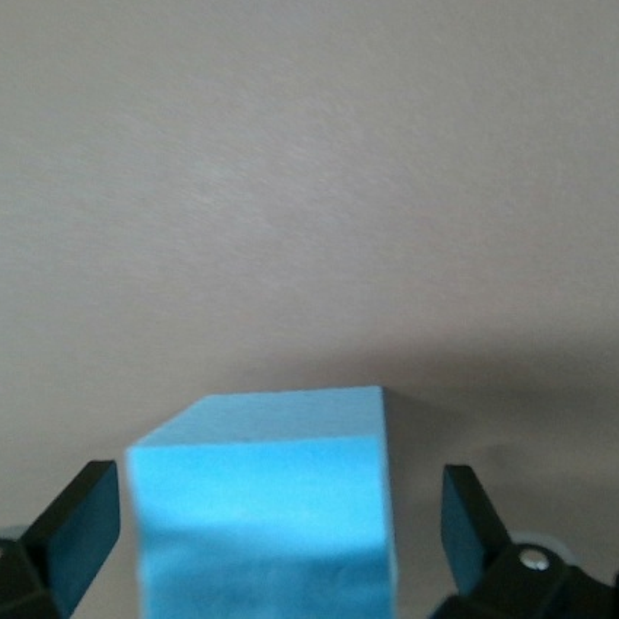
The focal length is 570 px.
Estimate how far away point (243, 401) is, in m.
0.175
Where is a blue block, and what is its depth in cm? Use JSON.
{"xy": [261, 503], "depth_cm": 12.4}
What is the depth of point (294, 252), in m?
0.186
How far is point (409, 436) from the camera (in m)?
0.181
